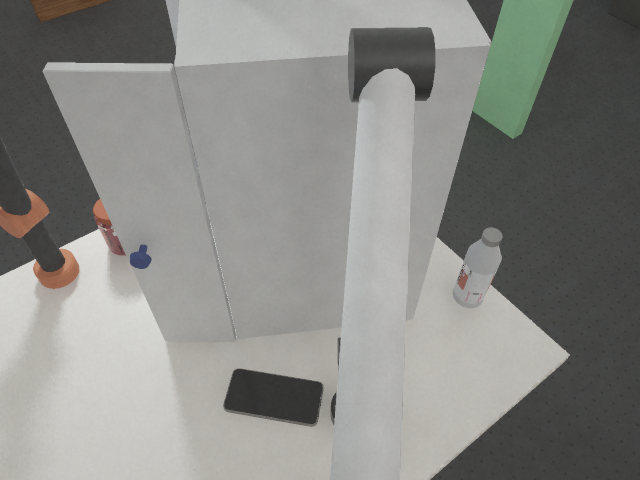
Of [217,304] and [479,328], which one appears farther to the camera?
[479,328]

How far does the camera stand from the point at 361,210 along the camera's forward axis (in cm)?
37.8

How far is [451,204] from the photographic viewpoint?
6.848 feet

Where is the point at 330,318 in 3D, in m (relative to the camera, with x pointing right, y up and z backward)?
(0.018, -0.134, -0.918)

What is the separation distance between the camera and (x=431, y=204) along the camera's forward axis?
2.354 feet

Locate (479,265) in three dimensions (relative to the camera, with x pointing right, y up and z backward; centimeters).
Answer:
(26.0, -4.2, -87.9)

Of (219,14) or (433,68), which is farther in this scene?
(219,14)

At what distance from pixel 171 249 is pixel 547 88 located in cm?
235.3

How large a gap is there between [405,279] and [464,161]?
6.492 ft

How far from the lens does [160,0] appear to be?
303.8 centimetres

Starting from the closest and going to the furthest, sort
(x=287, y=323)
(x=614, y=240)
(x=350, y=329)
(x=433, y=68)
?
(x=350, y=329) → (x=433, y=68) → (x=287, y=323) → (x=614, y=240)

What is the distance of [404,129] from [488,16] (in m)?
2.938

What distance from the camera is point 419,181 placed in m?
0.679

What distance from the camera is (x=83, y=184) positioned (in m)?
2.137

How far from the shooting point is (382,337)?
1.134 feet

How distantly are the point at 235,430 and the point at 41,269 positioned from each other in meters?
0.467

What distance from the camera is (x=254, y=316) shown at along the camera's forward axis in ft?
2.888
